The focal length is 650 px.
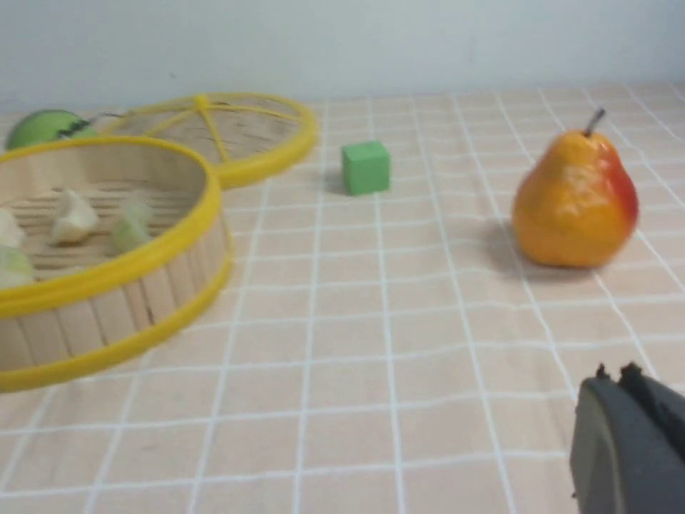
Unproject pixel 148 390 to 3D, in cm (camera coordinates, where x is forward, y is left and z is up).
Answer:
(36.5, 10.9, -7.5)

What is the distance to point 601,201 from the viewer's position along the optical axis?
0.391 metres

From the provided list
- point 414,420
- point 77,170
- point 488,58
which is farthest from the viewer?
point 488,58

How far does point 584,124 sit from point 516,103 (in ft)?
0.289

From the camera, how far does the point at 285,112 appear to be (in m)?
0.672

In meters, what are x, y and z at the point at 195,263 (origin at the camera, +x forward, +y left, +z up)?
(0.406, 0.091, -0.004)

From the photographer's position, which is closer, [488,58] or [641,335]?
[641,335]

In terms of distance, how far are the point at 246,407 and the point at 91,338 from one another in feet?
0.328

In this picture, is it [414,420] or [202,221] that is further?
[202,221]

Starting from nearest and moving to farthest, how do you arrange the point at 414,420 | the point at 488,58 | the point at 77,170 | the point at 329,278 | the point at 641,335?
the point at 414,420 → the point at 641,335 → the point at 329,278 → the point at 77,170 → the point at 488,58

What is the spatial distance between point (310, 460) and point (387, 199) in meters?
0.271

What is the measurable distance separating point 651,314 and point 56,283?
340 mm

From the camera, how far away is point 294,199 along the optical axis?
54.9cm

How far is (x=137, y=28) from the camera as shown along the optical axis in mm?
736

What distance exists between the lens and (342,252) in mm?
472

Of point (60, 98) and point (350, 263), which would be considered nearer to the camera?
point (350, 263)

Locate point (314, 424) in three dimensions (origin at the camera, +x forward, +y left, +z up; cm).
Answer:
(33.4, 1.5, -8.7)

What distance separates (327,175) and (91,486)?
0.343 metres

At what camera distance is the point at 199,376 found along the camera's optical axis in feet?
1.218

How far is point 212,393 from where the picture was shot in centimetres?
35.9

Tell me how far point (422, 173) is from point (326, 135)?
5.26 inches

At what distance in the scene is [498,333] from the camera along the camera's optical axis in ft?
1.253

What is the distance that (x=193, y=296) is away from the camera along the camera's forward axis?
16.21 inches
